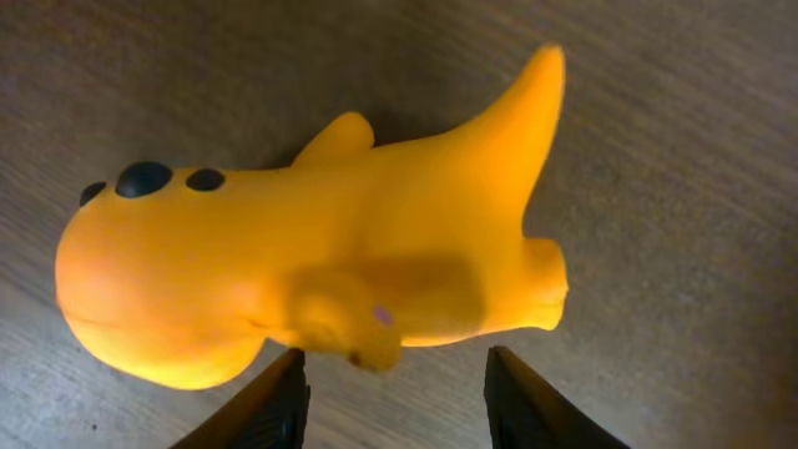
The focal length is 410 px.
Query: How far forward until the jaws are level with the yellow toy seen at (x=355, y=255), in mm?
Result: 21
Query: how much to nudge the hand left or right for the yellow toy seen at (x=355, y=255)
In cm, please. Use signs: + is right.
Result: -1.1
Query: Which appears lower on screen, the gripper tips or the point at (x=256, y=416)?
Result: the point at (x=256, y=416)
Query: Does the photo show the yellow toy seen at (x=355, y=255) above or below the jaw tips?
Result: above
